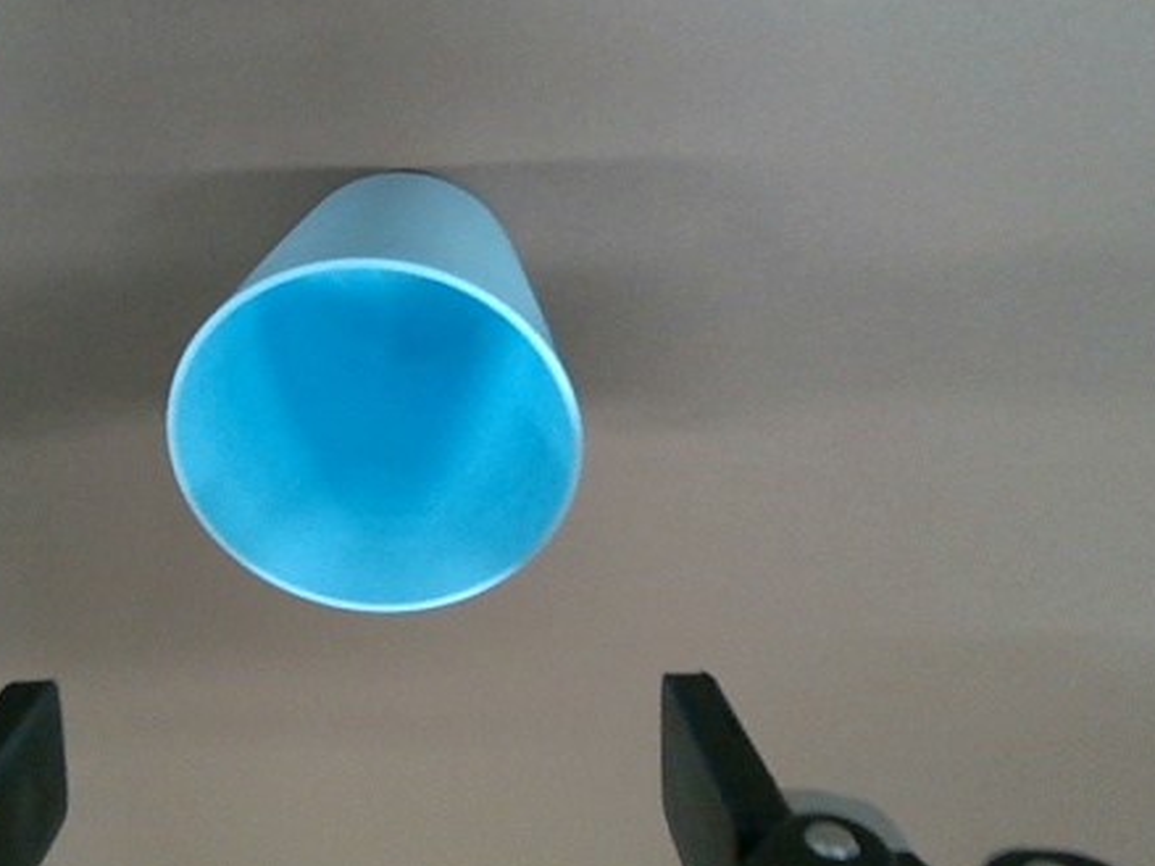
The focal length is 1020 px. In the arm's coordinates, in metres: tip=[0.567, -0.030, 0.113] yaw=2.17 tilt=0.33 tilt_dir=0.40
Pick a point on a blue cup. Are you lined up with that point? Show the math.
Blue cup: pixel (377, 430)
Going straight down, the gripper lands at: (416, 357)
Error right in the image: about -0.008 m
Error up in the image: about -0.009 m
Image right, in the arm's axes = (cos(yaw), sin(yaw)) = (cos(2.17), sin(2.17)) = (-0.564, 0.826)
Image up, in the arm's axes = (-sin(yaw), cos(yaw)) = (-0.826, -0.564)
Move = error right * image right + error up * image up = -0.008 * (-0.564, 0.826) + (-0.009) * (-0.826, -0.564) = (0.012, -0.002) m
Target = tip + move = (0.567, -0.030) + (0.012, -0.002) = (0.579, -0.032) m
Distance to move = sqrt(0.012^2 + (-0.002)^2) = 0.012 m
Lined up (within 0.02 m)? 0.012 < 0.02, so yes
